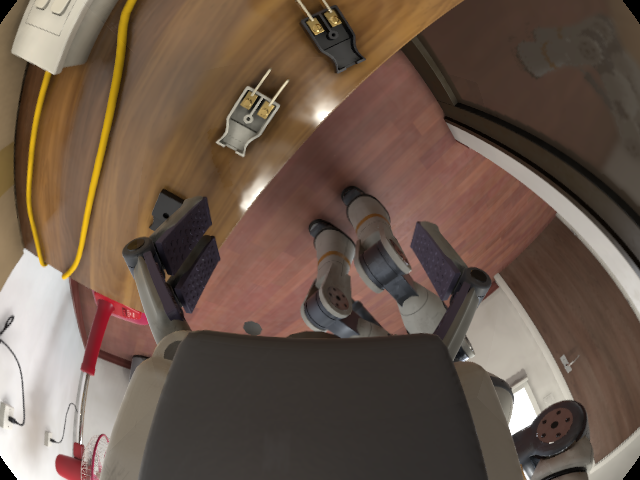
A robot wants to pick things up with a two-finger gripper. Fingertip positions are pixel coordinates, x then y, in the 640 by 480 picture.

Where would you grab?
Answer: [[222, 94], [282, 129]]

